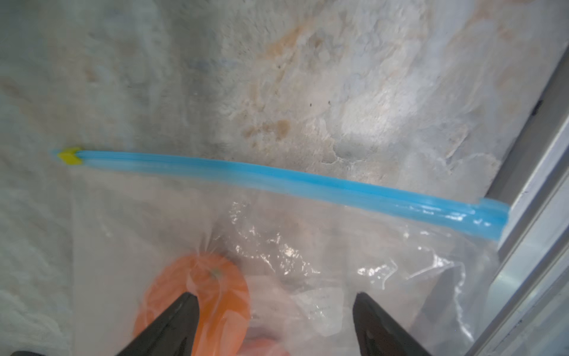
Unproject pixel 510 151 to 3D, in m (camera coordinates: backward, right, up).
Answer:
(-0.118, 0.139, 0.020)

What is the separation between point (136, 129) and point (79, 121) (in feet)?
0.128

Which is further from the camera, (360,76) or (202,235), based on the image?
(202,235)

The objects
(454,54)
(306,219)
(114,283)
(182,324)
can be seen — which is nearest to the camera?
(182,324)

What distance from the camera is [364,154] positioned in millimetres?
126

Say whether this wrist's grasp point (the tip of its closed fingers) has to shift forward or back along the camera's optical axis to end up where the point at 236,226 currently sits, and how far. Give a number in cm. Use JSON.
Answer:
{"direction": "forward", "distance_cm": 6.3}

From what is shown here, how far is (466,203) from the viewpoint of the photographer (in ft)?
0.436

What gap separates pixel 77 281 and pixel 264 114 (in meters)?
0.250

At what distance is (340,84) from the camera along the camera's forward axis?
112mm

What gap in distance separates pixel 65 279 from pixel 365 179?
0.979 ft

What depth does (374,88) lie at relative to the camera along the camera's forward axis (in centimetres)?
11.1

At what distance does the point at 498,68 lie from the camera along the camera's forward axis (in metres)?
0.103

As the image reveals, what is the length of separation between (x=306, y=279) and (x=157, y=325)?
127mm

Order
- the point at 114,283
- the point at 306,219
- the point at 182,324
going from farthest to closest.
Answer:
the point at 114,283, the point at 306,219, the point at 182,324

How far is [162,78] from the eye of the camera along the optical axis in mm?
119

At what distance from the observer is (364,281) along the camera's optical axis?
0.554 ft

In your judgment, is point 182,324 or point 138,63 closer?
point 182,324

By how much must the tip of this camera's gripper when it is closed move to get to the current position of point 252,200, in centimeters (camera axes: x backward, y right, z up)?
(-5.2, -1.7, 4.1)

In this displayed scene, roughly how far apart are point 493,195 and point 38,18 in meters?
0.290

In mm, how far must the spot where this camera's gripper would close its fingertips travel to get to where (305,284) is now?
91

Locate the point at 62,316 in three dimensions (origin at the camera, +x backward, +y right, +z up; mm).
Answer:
(-229, -248, -140)

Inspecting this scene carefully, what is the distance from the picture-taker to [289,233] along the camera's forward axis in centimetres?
15.7

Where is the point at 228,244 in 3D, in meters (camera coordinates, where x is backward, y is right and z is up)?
(-0.166, -0.040, -0.045)

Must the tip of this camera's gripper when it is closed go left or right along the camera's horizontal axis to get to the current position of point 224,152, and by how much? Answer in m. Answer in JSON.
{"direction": "left", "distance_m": 0.035}

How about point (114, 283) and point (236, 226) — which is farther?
point (114, 283)

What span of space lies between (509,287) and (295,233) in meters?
0.174

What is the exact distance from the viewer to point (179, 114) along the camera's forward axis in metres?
0.126
